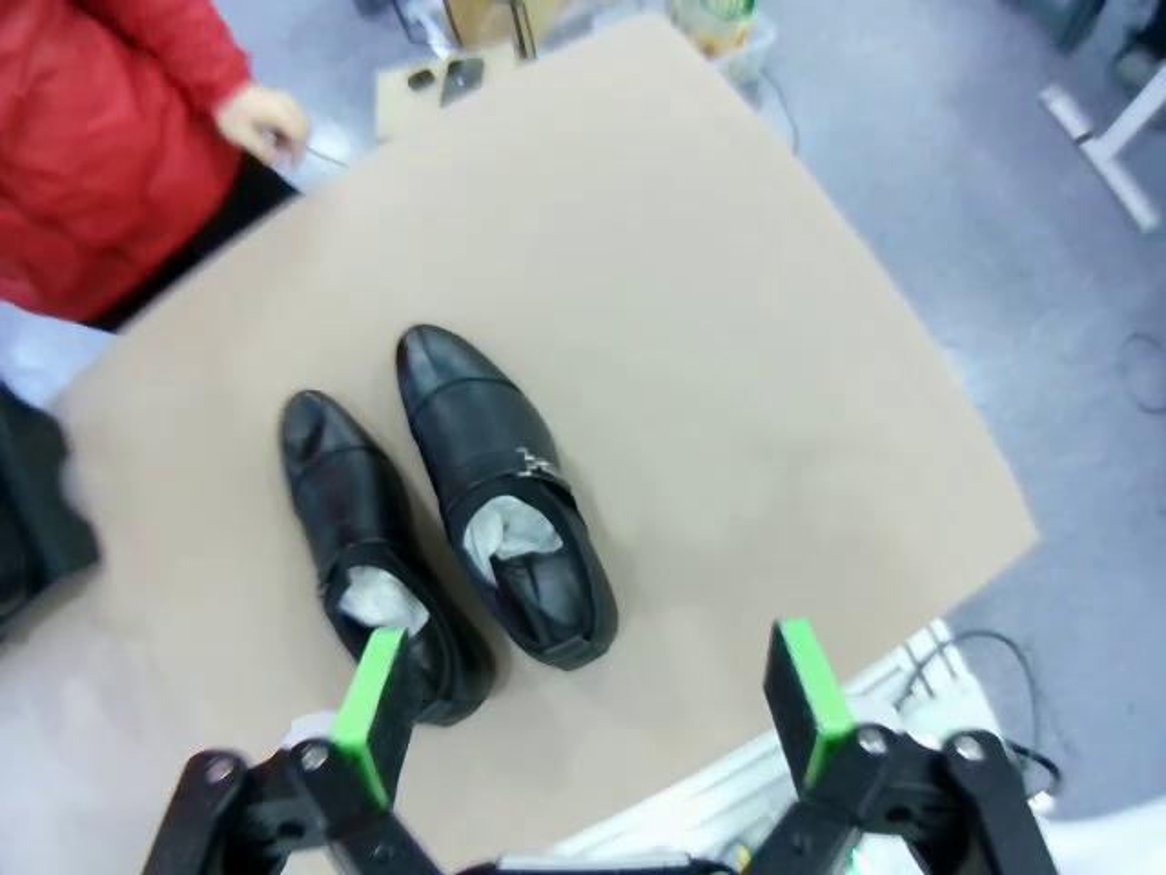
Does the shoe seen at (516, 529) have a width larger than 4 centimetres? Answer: Yes
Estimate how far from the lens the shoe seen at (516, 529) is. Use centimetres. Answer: 41.6 centimetres
